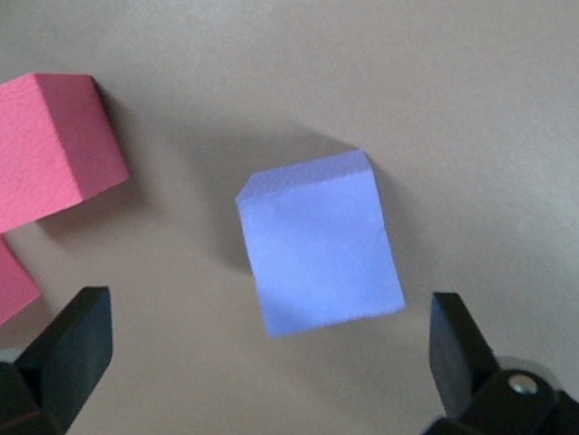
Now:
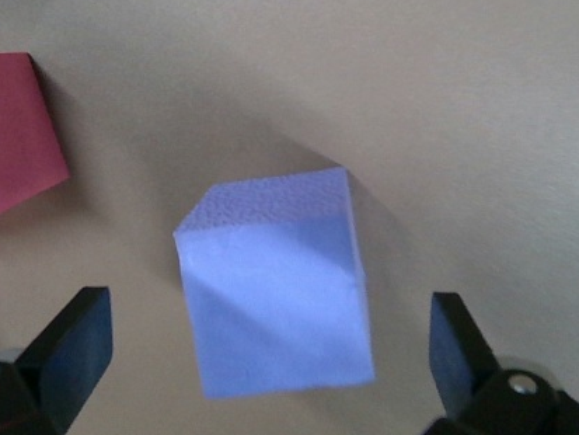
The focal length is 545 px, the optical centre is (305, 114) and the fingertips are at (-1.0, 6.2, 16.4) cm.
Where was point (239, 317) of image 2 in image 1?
[293, 263]
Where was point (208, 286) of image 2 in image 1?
[266, 240]
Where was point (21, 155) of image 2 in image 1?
[96, 156]
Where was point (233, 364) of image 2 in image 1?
[290, 305]
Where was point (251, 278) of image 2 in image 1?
[300, 230]
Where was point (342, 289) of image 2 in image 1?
[373, 235]
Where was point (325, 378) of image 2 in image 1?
[365, 310]
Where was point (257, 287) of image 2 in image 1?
[305, 237]
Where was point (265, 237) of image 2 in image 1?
[309, 197]
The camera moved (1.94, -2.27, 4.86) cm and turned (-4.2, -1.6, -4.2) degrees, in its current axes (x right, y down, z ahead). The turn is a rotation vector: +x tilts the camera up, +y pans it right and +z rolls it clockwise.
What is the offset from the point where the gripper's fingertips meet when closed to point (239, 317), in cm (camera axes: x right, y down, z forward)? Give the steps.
Same point in image 1: (293, 263)
Lens distortion: small
Corrected for the turn = (293, 263) rotated by (4.2, 1.6, 4.2) degrees = (299, 220)
Disparity in y = 220 - 317 = -97 px
Pixels from centre = 220 - 114 = 106 px
Depth = (focal length × move down - pixels from centre × move ahead) / disparity = (545 × (-2.27) - 106 × 4.86) / (-97) = (-1237.15 - 515.16) / (-97) = -1752.31 / (-97) = 18.1 cm
Right of the camera = (x - centre x) × depth / focal length = (239 - 305) × 18.1 / 545 = -2.2 cm
Down from the camera = (y - centre y) × depth / focal length = (317 - 114) × 18.1 / 545 = 6.7 cm
From the fingertips = (right, down, depth) - fingertips = (-2.2, 6.7, 18.1) - (-1.0, 6.2, 16.4) = (-1.2, 0.5, 1.7) cm
Between the fingers? no
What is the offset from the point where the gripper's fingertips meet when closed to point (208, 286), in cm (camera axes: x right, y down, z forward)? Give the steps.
Same point in image 1: (266, 240)
Lens distortion: small
Corrected for the turn = (266, 240) rotated by (4.2, 1.6, 4.2) degrees = (274, 196)
Disparity in y = 196 - 286 = -90 px
Pixels from centre = 196 - 114 = 82 px
Depth = (focal length × move down - pixels from centre × move ahead) / disparity = (545 × (-2.27) - 82 × 4.86) / (-90) = (-1237.15 - 398.52) / (-90) = -1635.67 / (-90) = 18.2 cm
Right of the camera = (x - centre x) × depth / focal length = (208 - 305) × 18.2 / 545 = -3.2 cm
Down from the camera = (y - centre y) × depth / focal length = (286 - 114) × 18.2 / 545 = 5.7 cm
From the fingertips = (right, down, depth) - fingertips = (-3.2, 5.7, 18.2) - (-1.0, 6.2, 16.4) = (-2.2, -0.5, 1.8) cm
Between the fingers? no
